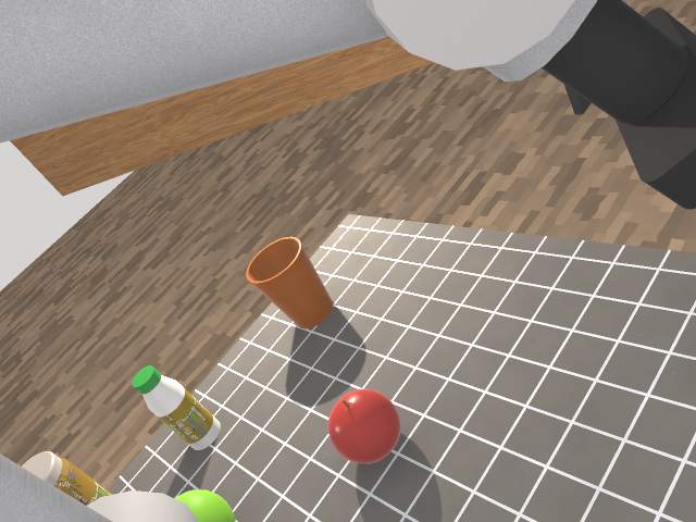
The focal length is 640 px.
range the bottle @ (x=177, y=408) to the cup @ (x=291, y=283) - 19.5 cm
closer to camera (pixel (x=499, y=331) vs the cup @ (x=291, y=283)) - pixel (x=499, y=331)
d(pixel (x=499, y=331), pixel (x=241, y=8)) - 48.7 cm
